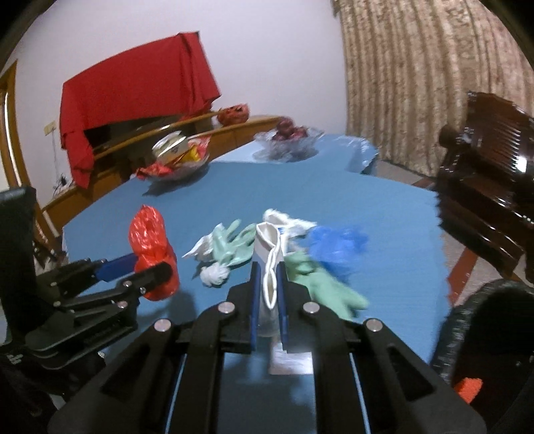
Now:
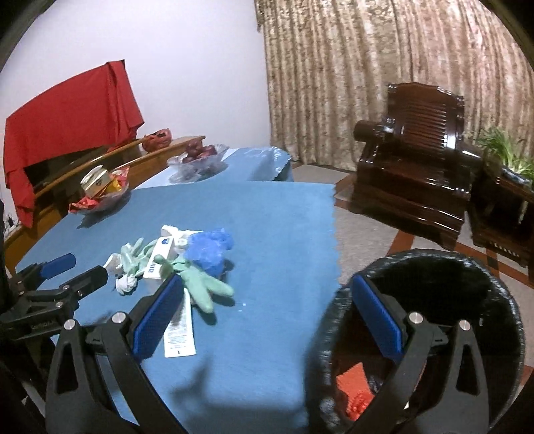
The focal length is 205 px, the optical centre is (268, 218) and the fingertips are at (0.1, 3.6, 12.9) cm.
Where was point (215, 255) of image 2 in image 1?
[354, 259]
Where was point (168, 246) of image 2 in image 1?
[285, 238]
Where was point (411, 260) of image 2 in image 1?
[508, 289]
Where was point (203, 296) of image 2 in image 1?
[339, 308]
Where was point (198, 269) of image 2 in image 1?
[325, 273]
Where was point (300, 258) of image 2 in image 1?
[418, 270]
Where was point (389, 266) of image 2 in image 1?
[492, 292]
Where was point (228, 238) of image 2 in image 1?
[366, 240]
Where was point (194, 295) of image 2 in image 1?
[328, 306]
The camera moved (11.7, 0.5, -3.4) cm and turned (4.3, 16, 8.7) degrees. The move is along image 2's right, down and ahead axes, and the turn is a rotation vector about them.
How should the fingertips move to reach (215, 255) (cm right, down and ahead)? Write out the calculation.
In image 1: (354, 259)
Lens distortion: too large to triangulate
Depth by eye ≈ 27.7 cm
Right of the camera ≈ -7.3 cm
Down from the camera ≈ 5.2 cm
From the fingertips = (right, down, depth) - fingertips = (-7.3, 5.2, 27.7) - (0.1, 3.6, 12.9) = (-7.4, 1.6, 14.8) cm
Would the fingertips close on that exact spot? no
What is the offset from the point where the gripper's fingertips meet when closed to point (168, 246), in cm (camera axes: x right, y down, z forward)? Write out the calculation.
In image 1: (285, 238)
Lens distortion: too large to triangulate
Depth by eye ≈ 31.4 cm
Right of the camera ≈ -16.7 cm
Down from the camera ≈ 4.7 cm
From the fingertips = (right, down, depth) - fingertips = (-16.7, 4.7, 31.4) - (0.1, 3.6, 12.9) = (-16.8, 1.1, 18.5) cm
Would the fingertips close on that exact spot? no
